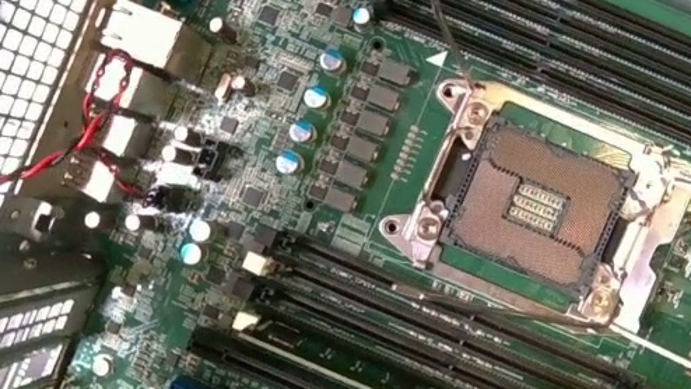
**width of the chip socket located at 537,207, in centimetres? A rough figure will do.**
Roughly 6 cm.

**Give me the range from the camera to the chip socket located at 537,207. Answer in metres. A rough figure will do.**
Roughly 0.21 m.

